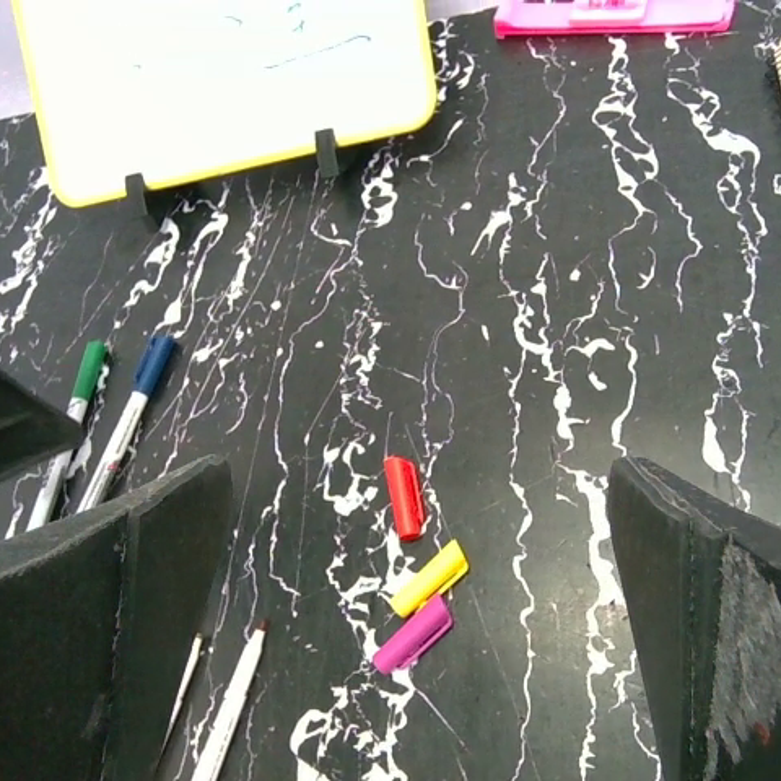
Which way would you flick the purple cap near 431,619, right or left from the camera's view, to shrink its gap to the green cap near 96,350?
left
Stretching a string straight from the camera to each, which of the purple cap near 431,619 or the green cap near 96,350 needs more string?
the green cap
If I'm facing the camera, should I look to my right or left of the green cap near 96,350 to find the purple cap near 431,619?
left
If your eyes travel up the frame, which of the green cap near 96,350 or the purple cap near 431,619 is the final one they meet?
the green cap
Rotating the picture 90 degrees counterclockwise, which would sit farther left, the purple cap near 431,619 or the green cap near 96,350?
the green cap
